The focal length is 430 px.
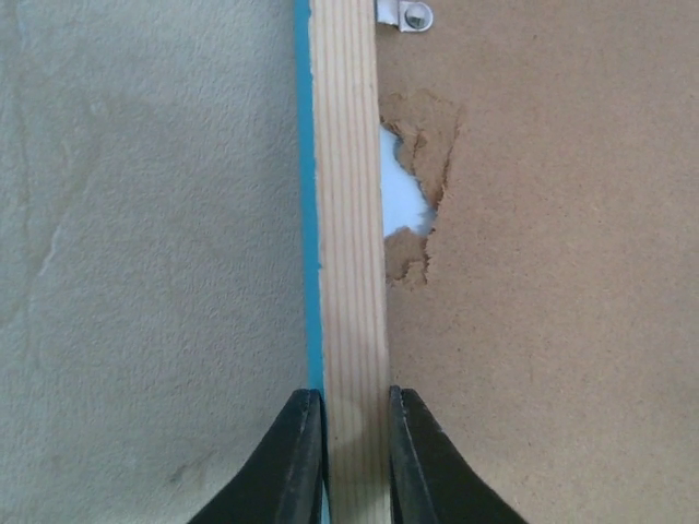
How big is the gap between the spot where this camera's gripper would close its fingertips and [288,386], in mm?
19

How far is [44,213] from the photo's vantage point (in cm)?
9.1

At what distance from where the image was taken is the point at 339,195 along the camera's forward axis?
0.086 metres

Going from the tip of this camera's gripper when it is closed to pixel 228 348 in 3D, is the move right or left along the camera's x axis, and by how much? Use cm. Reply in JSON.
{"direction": "left", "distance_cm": 3.0}

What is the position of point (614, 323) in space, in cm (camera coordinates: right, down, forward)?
(7.3, 1.7, 11.8)

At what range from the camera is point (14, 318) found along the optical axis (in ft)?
0.295

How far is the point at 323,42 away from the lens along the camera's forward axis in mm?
87

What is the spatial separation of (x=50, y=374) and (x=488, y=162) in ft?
0.373

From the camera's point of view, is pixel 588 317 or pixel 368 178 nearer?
pixel 368 178

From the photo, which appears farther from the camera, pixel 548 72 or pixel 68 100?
pixel 548 72

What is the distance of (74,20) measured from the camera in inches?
3.68

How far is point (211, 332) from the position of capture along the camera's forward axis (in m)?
0.100

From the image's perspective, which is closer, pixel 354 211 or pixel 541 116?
pixel 354 211

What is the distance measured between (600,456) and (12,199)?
6.20 inches

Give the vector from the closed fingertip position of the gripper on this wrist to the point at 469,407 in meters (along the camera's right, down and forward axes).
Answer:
(0.028, 0.002, 0.011)

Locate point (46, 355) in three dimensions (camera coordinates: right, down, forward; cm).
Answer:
(-6.6, 2.0, 9.1)

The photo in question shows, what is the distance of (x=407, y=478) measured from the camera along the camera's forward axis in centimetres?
5.9

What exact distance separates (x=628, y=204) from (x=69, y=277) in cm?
14.5

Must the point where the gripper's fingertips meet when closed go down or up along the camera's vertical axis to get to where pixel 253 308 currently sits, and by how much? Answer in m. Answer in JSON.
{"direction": "up", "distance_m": 0.023}

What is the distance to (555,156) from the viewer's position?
0.115 metres

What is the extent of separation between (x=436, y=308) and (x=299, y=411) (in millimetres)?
42

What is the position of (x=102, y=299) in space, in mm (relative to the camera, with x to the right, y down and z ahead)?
(-55, 8, 94)

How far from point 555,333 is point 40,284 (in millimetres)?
124

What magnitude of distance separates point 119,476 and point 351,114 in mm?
94

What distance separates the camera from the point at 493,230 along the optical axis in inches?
4.28
